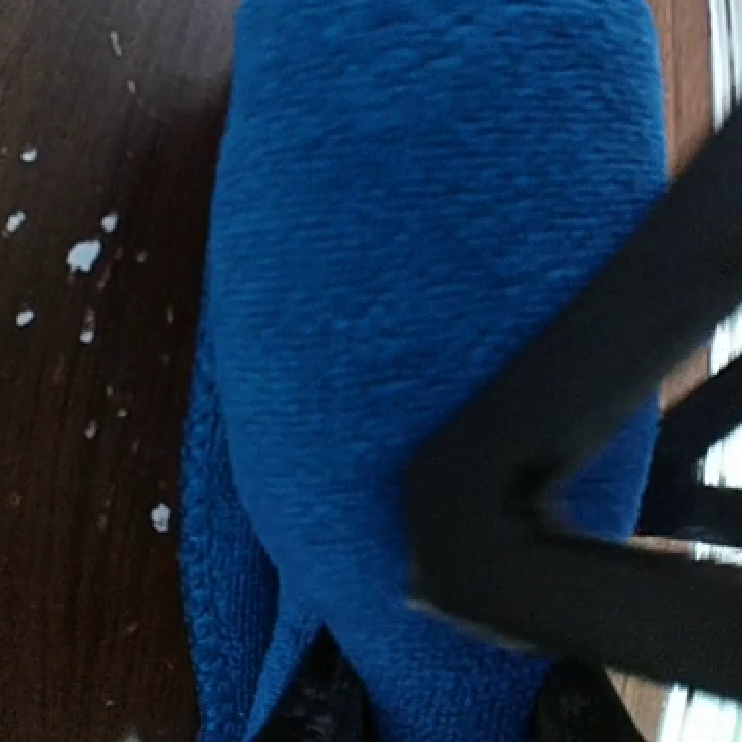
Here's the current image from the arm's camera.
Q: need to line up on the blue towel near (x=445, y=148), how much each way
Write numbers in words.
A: left zero inches / up three inches
